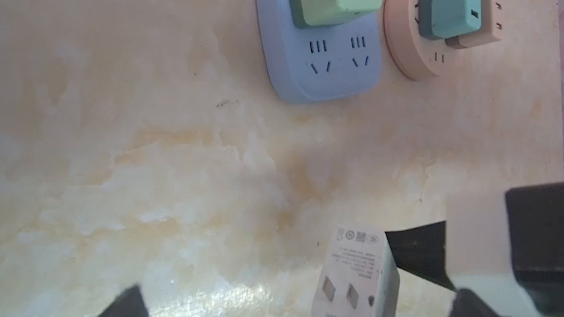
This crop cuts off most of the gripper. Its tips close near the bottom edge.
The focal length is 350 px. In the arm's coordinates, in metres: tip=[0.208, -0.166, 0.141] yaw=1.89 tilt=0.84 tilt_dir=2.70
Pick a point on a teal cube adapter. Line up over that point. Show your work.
Teal cube adapter: pixel (449, 14)
Spot straight below the gripper: (146, 225)
Gap right in the picture ≈ 0.225 m
Gap up in the picture ≈ 0.149 m
Picture right, in the arm's axes = (cos(yaw), sin(yaw)) = (cos(1.89), sin(1.89)) = (-0.314, 0.949)
Picture up, in the arm's axes = (-sin(yaw), cos(yaw)) = (-0.949, -0.314)
Move = gap right · picture right + gap up · picture up = 0.225 · (-0.314, 0.949) + 0.149 · (-0.949, -0.314) = (-0.212, 0.167) m
New position = tip + move = (0.208, -0.166) + (-0.212, 0.167) = (-0.004, 0.001) m
Distance to move = √((-0.212)² + 0.167²) = 0.270 m
Lined up before moving (within 0.02 m)? 0.270 ≥ 0.02, so no
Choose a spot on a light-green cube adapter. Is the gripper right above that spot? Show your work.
Light-green cube adapter: pixel (336, 4)
Spot straight below the gripper: (146, 225)
Gap right in the picture ≈ 0.078 m
Gap up in the picture ≈ 0.118 m
Picture right, in the arm's axes = (cos(yaw), sin(yaw)) = (cos(1.89), sin(1.89)) = (-0.314, 0.949)
Picture up, in the arm's axes = (-sin(yaw), cos(yaw)) = (-0.949, -0.314)
Move = gap right · picture right + gap up · picture up = 0.078 · (-0.314, 0.949) + 0.118 · (-0.949, -0.314) = (-0.136, 0.037) m
New position = tip + move = (0.208, -0.166) + (-0.136, 0.037) = (0.072, -0.129) m
Distance to move = √((-0.136)² + 0.037²) = 0.141 m
Lined up (within 0.02 m)? 0.141 ≥ 0.02, so no
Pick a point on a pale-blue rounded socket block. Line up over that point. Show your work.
Pale-blue rounded socket block: pixel (316, 74)
Spot straight below the gripper: (146, 225)
Gap right in the picture ≈ 0.100 m
Gap up in the picture ≈ 0.089 m
Picture right, in the arm's axes = (cos(yaw), sin(yaw)) = (cos(1.89), sin(1.89)) = (-0.314, 0.949)
Picture up, in the arm's axes = (-sin(yaw), cos(yaw)) = (-0.949, -0.314)
Move = gap right · picture right + gap up · picture up = 0.100 · (-0.314, 0.949) + 0.089 · (-0.949, -0.314) = (-0.116, 0.067) m
New position = tip + move = (0.208, -0.166) + (-0.116, 0.067) = (0.092, -0.099) m
Distance to move = √((-0.116)² + 0.067²) = 0.134 m
Lined up before moving (within 0.02 m)? 0.134 ≥ 0.02, so no
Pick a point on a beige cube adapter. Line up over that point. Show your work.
Beige cube adapter: pixel (486, 25)
Spot straight below the gripper: (146, 225)
Gap right in the picture ≈ 0.269 m
Gap up in the picture ≈ 0.146 m
Picture right, in the arm's axes = (cos(yaw), sin(yaw)) = (cos(1.89), sin(1.89)) = (-0.314, 0.949)
Picture up, in the arm's axes = (-sin(yaw), cos(yaw)) = (-0.949, -0.314)
Move = gap right · picture right + gap up · picture up = 0.269 · (-0.314, 0.949) + 0.146 · (-0.949, -0.314) = (-0.223, 0.209) m
New position = tip + move = (0.208, -0.166) + (-0.223, 0.209) = (-0.015, 0.043) m
Distance to move = √((-0.223)² + 0.209²) = 0.306 m
Lined up before moving (within 0.02 m)? 0.306 ≥ 0.02, so no
